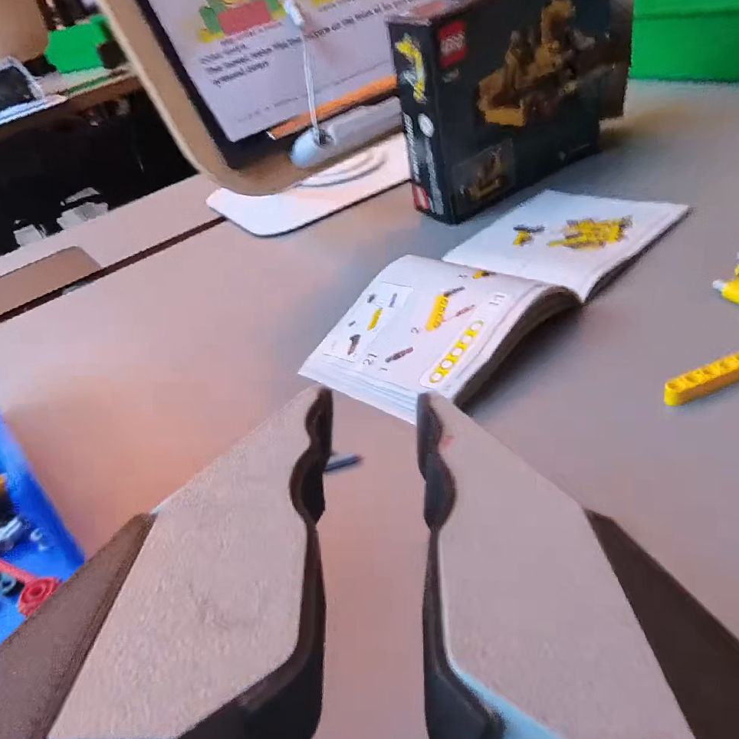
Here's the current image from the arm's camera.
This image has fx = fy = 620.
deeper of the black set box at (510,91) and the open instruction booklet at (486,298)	black set box
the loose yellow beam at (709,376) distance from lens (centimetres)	25.4
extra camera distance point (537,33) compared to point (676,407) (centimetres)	17.4
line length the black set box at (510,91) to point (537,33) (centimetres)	3.6
